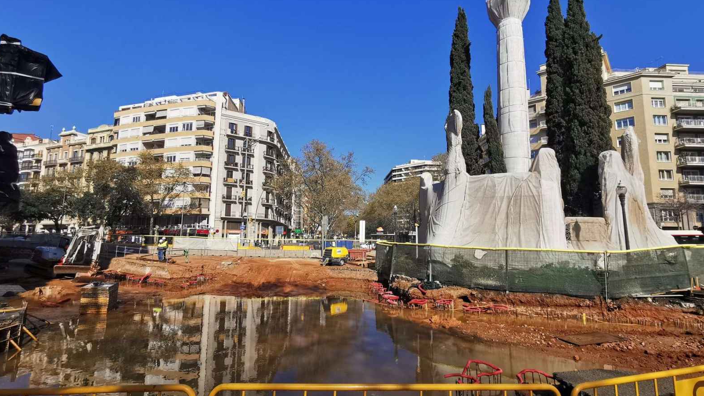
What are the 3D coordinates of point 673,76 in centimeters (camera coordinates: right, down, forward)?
(3835, -1447, 4149)

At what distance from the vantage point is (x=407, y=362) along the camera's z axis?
8.00 m

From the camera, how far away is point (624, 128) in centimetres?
4166

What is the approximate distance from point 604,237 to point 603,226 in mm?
532

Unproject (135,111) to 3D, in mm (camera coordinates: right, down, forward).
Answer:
(-32593, -13024, 53803)

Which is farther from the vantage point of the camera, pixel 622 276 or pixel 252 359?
pixel 622 276

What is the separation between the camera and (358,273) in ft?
71.7

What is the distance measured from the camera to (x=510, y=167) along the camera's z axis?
63.7 feet

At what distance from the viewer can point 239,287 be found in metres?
18.7

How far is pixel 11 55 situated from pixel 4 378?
23.4 feet

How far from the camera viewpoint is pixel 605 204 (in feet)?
57.4

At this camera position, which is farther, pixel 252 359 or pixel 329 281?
pixel 329 281

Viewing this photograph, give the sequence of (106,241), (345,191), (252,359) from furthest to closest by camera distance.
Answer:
(345,191) → (106,241) → (252,359)

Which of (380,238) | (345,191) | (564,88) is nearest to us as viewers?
(564,88)

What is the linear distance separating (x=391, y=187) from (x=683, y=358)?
49.2 metres

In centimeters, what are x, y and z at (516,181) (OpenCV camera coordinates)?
(790, -80, 1682)

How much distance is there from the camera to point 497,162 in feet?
96.2

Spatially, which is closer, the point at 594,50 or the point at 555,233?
the point at 555,233

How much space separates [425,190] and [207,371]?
49.6 ft

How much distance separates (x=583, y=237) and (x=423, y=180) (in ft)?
28.3

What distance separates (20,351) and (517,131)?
860 inches

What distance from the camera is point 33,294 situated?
1560 centimetres

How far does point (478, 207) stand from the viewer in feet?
56.8
